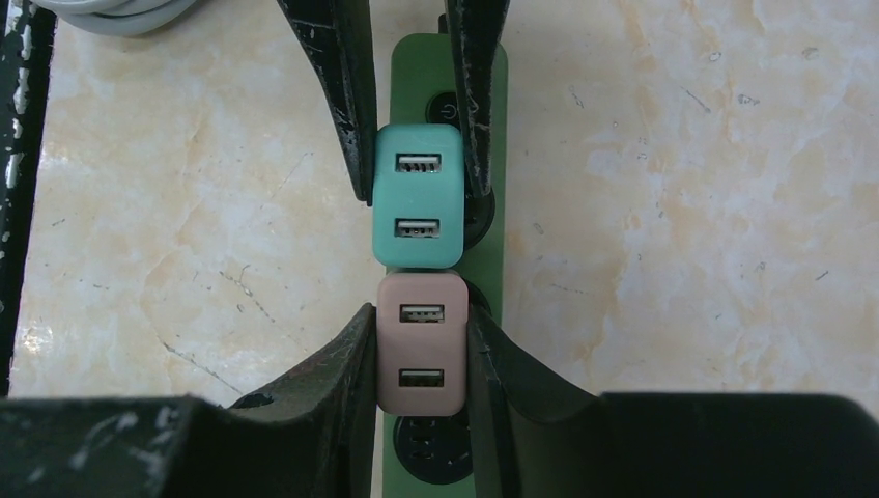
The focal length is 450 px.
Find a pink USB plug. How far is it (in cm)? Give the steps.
Position in the image: (422, 298)
Endpoints: (422, 273), (422, 415)
Apparent span = 415 - 273 = 142 px
True span ~ 3.9 cm
Distance from the camera = focal length * true span / apparent span = 450 * 3.9 / 142 = 12.4 cm
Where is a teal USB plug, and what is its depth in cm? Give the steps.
Position in the image: (419, 149)
Endpoints: (418, 125), (418, 268)
Apparent span = 268 - 125 = 143 px
True span ~ 3.9 cm
Distance from the camera = focal length * true span / apparent span = 450 * 3.9 / 143 = 12.3 cm
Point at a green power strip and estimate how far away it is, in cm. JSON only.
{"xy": [422, 70], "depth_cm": 17.0}
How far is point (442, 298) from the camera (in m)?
0.12
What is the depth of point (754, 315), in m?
0.21
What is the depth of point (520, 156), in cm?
20.3
